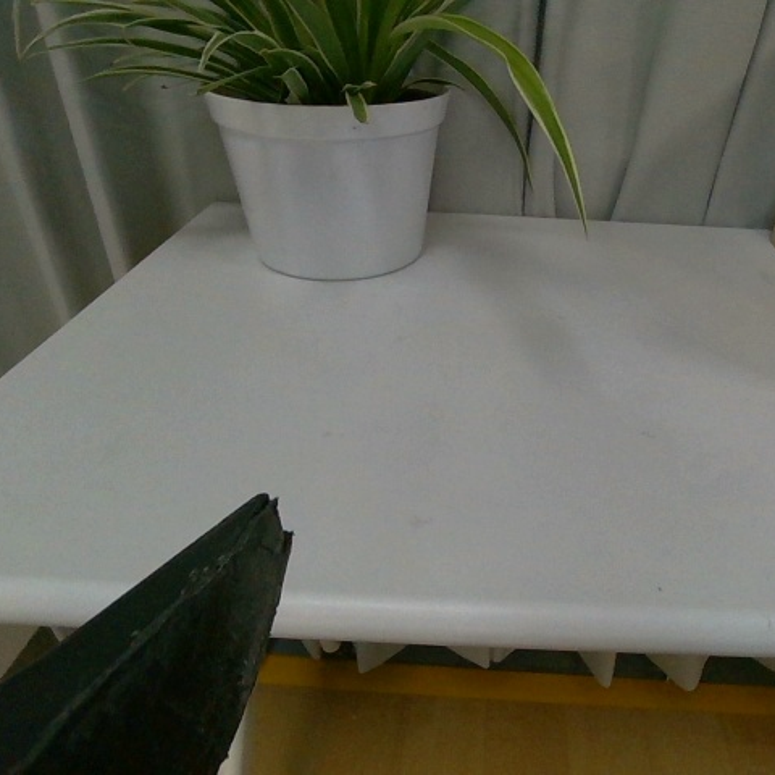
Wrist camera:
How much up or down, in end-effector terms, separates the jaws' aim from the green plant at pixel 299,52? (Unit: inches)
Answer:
up 2.1
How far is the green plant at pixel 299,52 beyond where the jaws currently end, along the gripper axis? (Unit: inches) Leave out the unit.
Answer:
15.1
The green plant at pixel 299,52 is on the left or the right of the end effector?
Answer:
left
